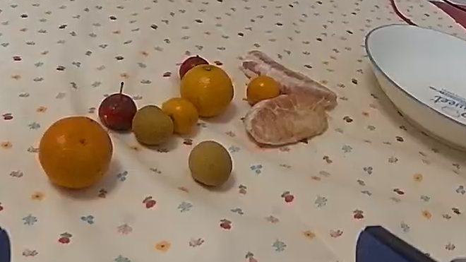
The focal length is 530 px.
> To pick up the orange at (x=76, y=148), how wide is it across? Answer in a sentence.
To grasp the orange at (x=76, y=148), the gripper must open about 4.3 centimeters.
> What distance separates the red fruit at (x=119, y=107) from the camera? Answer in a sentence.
Relative to the camera, the red fruit at (x=119, y=107) sits at a depth of 35.7 centimeters.
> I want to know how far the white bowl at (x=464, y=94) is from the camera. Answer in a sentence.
From the lens, the white bowl at (x=464, y=94) is about 48.4 centimeters away.
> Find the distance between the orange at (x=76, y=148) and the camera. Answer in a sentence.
The z-distance from the camera to the orange at (x=76, y=148) is 29.2 centimeters.
